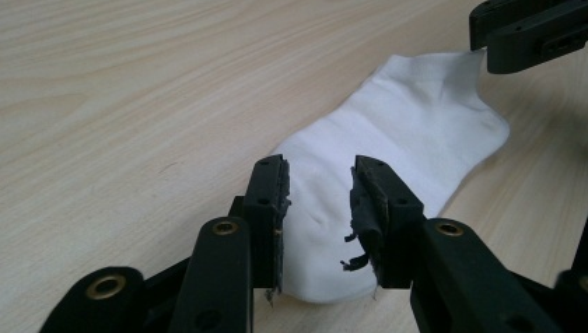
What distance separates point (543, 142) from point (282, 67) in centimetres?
20.1

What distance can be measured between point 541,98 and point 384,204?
0.903ft

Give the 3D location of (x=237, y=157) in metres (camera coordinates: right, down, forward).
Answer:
(-0.029, -0.005, 0.156)

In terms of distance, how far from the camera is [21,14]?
6.75 inches

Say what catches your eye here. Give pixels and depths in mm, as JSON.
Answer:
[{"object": "flat white cotton ankle sock", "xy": [416, 136], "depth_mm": 184}]

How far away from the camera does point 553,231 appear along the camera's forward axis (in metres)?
0.180

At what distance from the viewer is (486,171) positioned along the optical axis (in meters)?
0.193

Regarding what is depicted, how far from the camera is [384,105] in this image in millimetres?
190

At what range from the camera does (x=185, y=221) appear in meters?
0.133

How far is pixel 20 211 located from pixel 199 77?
0.346 feet

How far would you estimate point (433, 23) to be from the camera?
282 mm

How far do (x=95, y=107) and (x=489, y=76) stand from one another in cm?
28.7

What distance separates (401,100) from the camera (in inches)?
7.68

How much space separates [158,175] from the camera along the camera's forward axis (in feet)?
0.463

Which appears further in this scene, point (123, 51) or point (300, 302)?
point (123, 51)

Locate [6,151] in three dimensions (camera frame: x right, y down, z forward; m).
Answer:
(-0.124, -0.006, 0.130)

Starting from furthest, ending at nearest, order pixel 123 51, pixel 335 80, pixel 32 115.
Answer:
pixel 335 80
pixel 123 51
pixel 32 115

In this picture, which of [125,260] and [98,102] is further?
[98,102]
